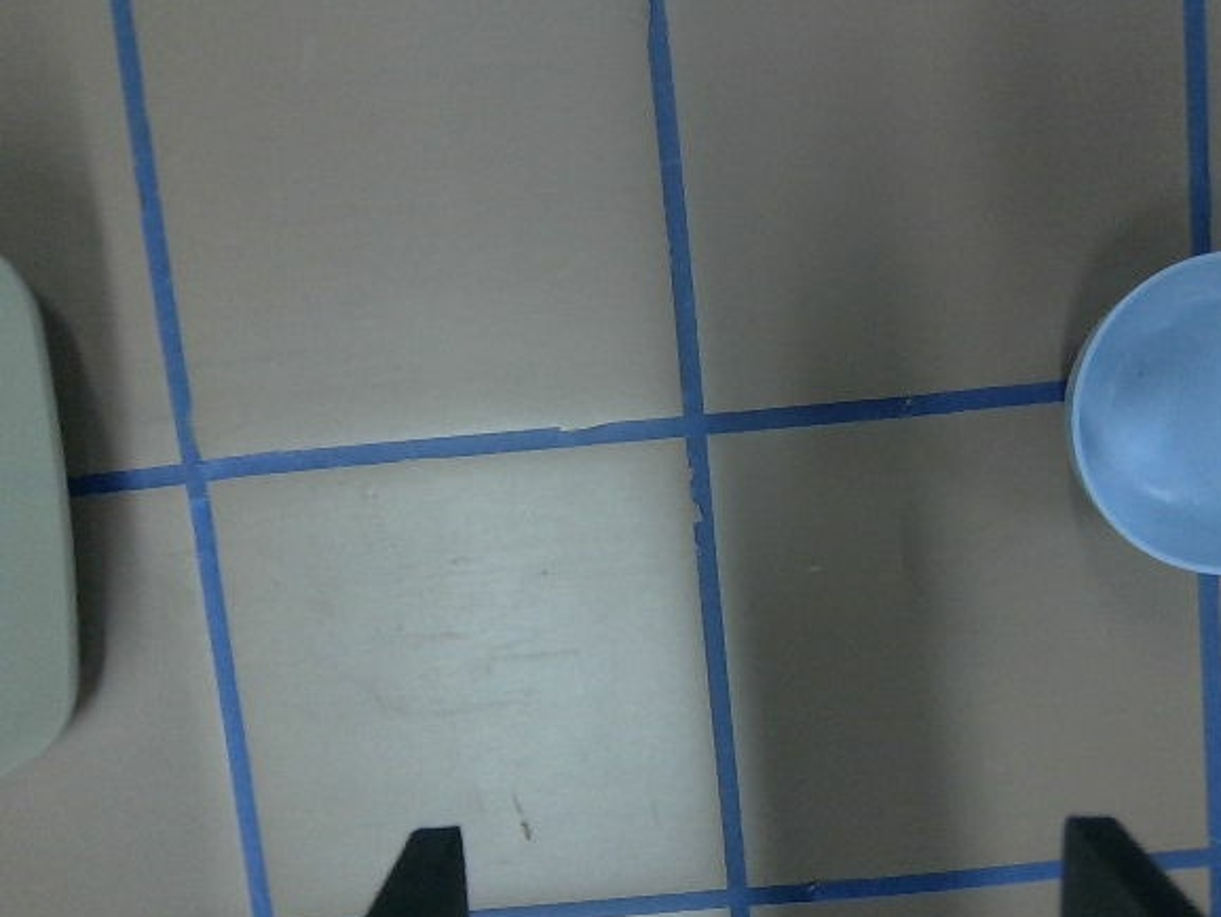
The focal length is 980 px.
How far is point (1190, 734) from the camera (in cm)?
48.0
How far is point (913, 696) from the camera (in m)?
0.48
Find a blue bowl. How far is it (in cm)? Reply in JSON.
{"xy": [1209, 398], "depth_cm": 45.5}
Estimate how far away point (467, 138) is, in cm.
44.9
